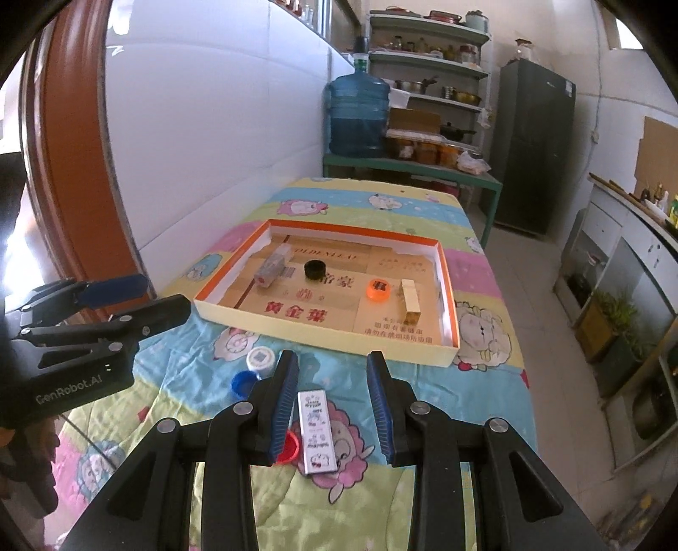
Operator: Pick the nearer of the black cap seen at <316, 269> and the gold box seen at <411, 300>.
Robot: the gold box
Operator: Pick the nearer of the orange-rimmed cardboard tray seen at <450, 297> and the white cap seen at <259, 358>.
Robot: the white cap
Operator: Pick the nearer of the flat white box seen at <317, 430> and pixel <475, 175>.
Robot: the flat white box seen at <317, 430>
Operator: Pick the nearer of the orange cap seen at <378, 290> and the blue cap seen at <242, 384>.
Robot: the blue cap
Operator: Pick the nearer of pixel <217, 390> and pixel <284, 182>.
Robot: pixel <217, 390>
